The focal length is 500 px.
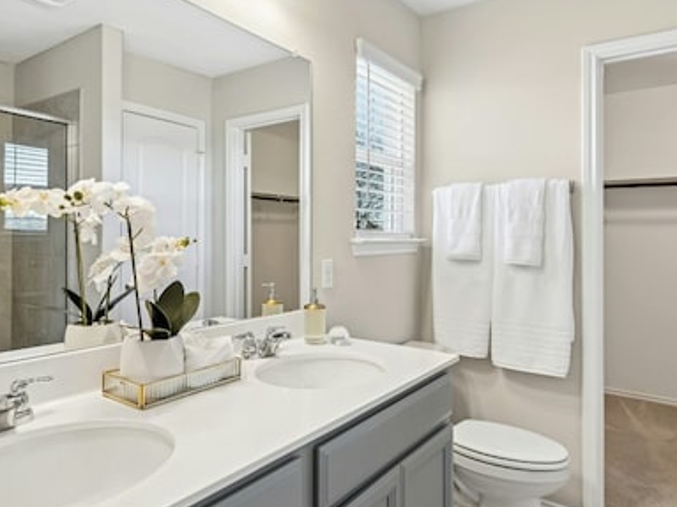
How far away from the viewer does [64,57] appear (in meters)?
1.14

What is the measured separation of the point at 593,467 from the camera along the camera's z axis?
2297mm

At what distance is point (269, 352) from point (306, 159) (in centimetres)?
75

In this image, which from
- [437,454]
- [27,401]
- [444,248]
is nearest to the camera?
[27,401]

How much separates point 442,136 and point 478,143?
0.19 meters

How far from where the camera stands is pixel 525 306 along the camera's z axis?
236 cm

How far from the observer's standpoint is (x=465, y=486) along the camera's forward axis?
7.17ft

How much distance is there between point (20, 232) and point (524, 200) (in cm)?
199

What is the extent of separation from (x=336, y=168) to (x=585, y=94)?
115 centimetres

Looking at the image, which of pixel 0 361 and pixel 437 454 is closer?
pixel 0 361

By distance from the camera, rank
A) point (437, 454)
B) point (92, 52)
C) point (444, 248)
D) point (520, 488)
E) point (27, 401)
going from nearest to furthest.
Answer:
point (27, 401)
point (92, 52)
point (437, 454)
point (520, 488)
point (444, 248)

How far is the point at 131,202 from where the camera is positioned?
1147 mm

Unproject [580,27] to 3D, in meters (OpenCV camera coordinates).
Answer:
(1.06, -1.00, 2.31)

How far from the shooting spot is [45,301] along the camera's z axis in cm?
111

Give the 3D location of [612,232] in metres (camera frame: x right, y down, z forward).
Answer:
(1.99, -0.16, 3.90)

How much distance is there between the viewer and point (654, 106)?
370cm

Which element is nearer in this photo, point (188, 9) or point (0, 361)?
point (0, 361)

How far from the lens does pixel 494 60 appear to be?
8.23ft

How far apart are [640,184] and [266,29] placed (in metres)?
3.09

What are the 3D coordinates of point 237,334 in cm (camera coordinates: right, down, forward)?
(-33, 27, 162)

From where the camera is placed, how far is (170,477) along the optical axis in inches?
30.1

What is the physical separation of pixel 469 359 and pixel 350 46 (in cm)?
161

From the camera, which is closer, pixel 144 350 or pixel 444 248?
pixel 144 350
